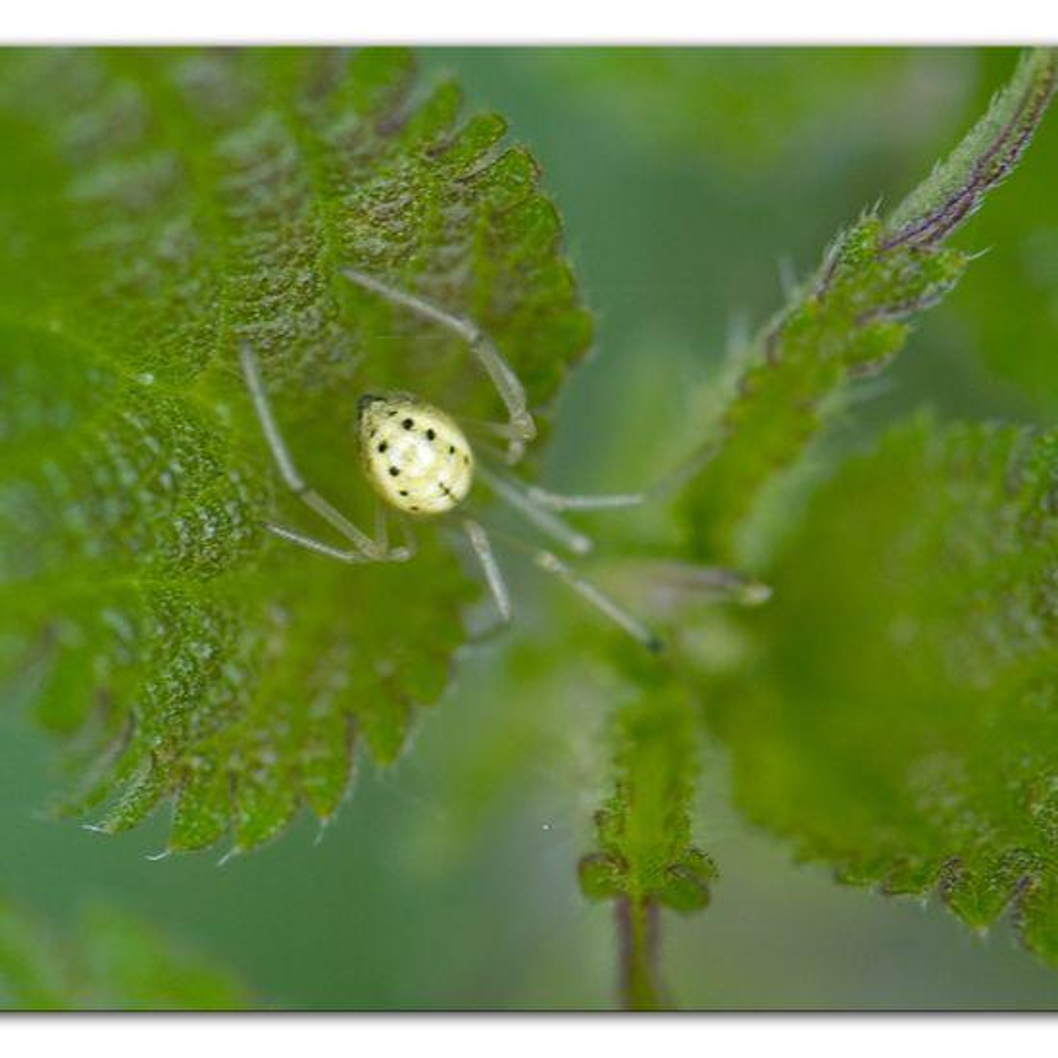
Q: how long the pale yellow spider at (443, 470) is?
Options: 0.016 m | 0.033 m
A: 0.016 m
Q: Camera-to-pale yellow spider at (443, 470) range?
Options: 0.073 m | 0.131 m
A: 0.073 m
